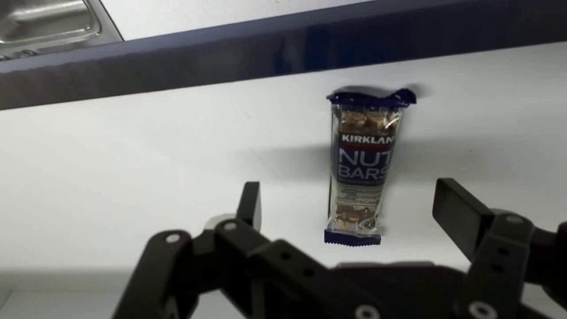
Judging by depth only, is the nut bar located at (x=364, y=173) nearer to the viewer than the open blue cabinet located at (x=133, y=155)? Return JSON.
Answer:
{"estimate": true}
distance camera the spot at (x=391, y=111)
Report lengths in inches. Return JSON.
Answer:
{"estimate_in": 7.0}
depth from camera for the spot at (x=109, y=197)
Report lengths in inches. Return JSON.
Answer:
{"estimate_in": 10.9}
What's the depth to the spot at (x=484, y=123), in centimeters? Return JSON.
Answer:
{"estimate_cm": 18.4}
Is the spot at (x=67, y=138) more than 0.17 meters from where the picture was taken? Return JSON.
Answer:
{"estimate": true}
